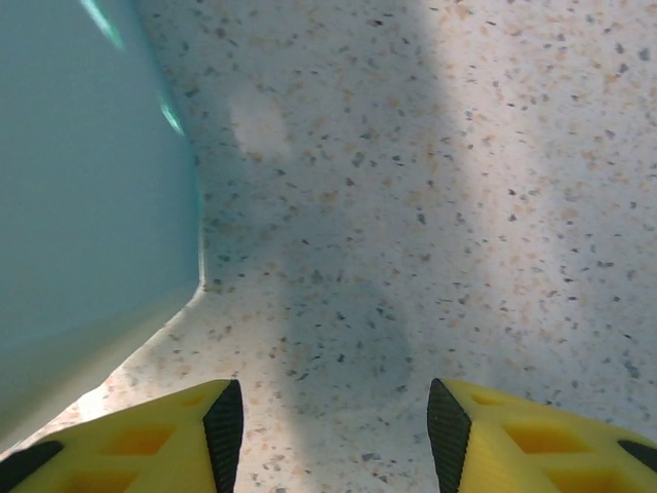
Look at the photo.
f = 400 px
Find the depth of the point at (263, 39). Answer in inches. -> 5.0 in, roughly.
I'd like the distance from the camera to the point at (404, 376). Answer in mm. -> Roughly 133 mm.
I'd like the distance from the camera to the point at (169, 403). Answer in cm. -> Roughly 7.7 cm.
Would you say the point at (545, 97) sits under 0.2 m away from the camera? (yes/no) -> yes
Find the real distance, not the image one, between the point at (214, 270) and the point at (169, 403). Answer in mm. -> Just about 56 mm.
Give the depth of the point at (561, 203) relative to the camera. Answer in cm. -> It's about 13.6 cm away.
